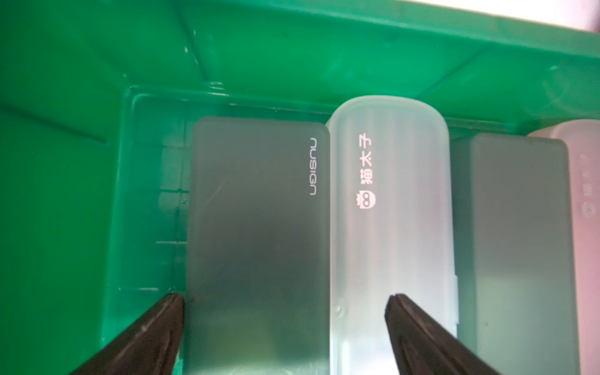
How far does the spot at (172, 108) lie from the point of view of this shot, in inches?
4.7 inches
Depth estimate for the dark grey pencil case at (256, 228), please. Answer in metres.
0.100 metres
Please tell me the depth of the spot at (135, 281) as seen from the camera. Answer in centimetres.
11.4 centimetres
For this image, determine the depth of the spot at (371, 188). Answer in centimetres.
11.1 centimetres
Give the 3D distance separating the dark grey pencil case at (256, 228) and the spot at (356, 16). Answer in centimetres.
9.1 centimetres
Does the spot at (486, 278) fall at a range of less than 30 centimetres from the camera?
yes
